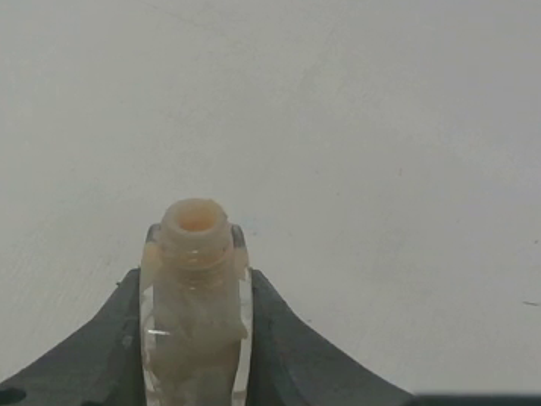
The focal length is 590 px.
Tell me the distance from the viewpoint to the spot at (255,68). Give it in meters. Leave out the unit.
0.502
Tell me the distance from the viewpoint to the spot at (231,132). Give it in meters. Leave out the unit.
0.486
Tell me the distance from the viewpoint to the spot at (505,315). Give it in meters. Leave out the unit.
0.445
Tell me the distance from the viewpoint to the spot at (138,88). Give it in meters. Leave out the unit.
0.498
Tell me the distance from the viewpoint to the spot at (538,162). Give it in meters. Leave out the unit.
0.478
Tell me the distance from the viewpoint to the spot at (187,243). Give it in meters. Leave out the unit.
0.109
